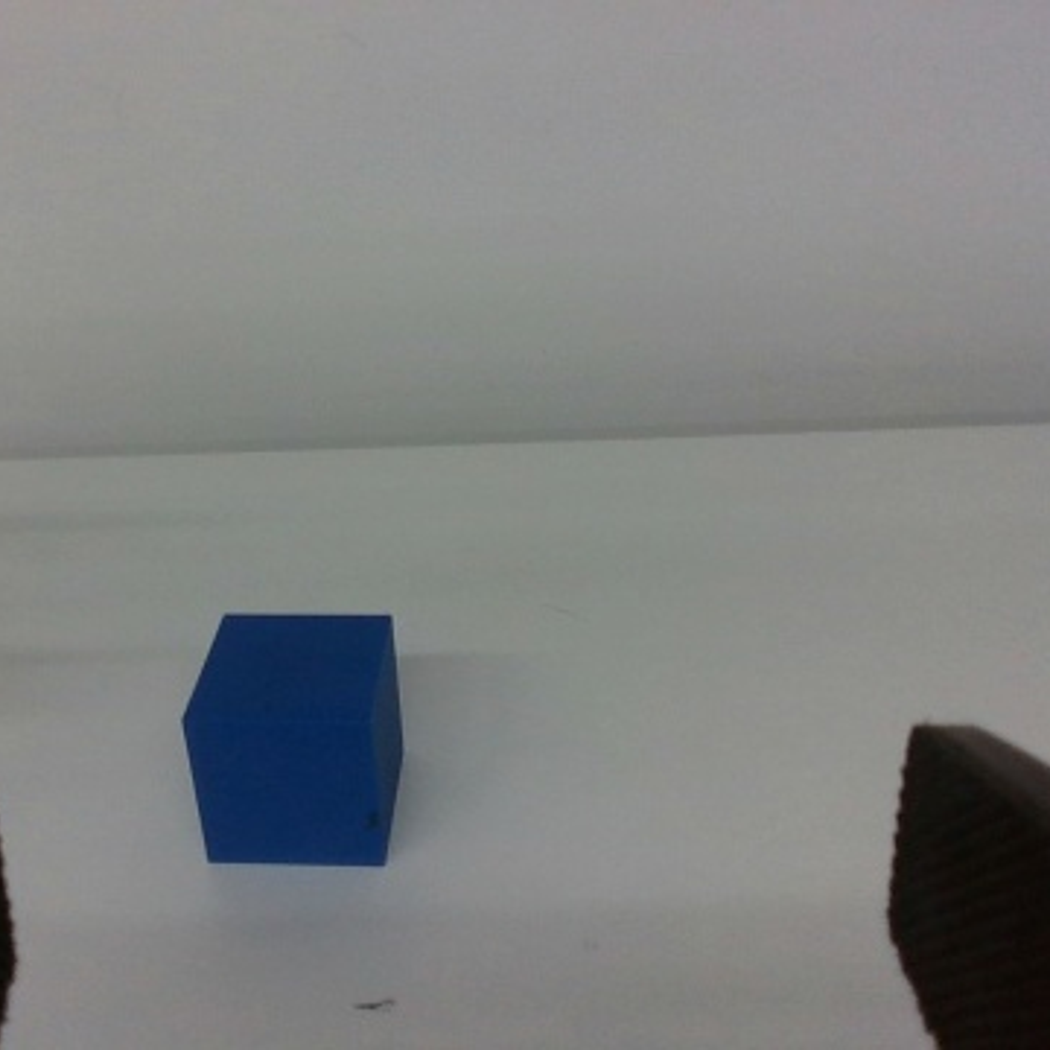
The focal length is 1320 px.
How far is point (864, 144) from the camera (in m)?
0.583
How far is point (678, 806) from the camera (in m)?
0.375
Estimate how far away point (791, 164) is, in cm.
58.9
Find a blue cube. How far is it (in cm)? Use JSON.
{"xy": [296, 739], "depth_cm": 34.0}
